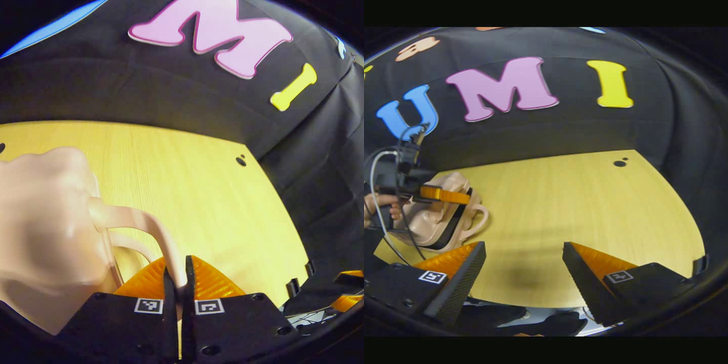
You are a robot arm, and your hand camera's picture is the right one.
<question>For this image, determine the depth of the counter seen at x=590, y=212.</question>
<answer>43.4 centimetres</answer>
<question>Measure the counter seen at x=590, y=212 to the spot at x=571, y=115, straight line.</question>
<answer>43.4 centimetres</answer>
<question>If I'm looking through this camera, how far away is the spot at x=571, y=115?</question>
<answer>57.0 centimetres</answer>
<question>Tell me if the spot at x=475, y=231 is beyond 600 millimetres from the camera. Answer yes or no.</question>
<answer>no</answer>
